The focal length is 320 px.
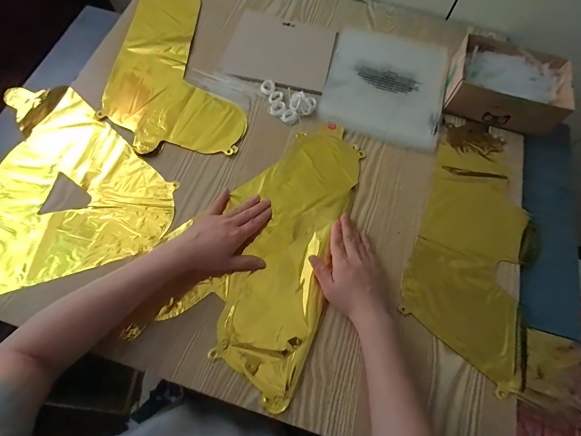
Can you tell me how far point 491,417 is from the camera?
0.404 metres

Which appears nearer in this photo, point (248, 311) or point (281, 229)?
point (248, 311)

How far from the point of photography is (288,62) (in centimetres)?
61.9

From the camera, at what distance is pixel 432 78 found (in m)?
0.604

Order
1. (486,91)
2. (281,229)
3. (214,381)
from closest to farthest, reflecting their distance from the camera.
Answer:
1. (214,381)
2. (281,229)
3. (486,91)

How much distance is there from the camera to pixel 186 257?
41.4 centimetres

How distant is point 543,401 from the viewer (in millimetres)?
783

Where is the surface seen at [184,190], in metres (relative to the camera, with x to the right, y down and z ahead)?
(-0.168, -0.044, 0.505)

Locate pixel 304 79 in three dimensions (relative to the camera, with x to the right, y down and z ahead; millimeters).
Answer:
(27, -270, 622)

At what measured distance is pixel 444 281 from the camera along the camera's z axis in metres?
0.470

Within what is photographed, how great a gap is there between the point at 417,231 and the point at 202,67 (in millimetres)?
488

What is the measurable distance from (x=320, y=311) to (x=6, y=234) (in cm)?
47.3

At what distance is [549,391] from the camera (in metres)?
0.780

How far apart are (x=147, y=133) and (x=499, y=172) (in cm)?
60.0

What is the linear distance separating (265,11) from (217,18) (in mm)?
101

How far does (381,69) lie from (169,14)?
1.420ft

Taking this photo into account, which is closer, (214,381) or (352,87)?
(214,381)

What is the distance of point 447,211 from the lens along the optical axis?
0.519m

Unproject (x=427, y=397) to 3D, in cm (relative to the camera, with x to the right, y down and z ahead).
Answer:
(17.6, 23.1, 40.9)

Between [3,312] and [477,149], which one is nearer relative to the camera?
[3,312]

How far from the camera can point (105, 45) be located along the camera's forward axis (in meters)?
0.610

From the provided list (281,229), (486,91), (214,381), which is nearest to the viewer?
(214,381)

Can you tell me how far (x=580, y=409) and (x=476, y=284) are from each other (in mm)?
622
